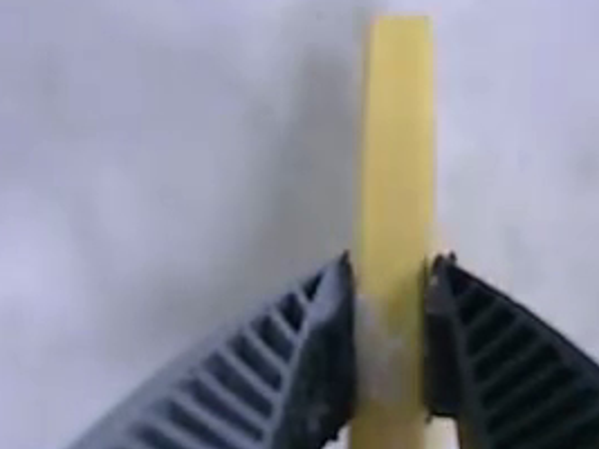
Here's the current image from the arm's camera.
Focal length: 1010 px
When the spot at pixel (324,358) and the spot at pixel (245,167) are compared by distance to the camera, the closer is the spot at pixel (324,358).
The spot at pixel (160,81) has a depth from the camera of 0.149 m.
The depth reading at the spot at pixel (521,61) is 0.144 m.
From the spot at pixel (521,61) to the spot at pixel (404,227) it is 0.035 m.
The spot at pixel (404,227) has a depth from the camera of 0.126 m.
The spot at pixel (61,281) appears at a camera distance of 0.160 m.
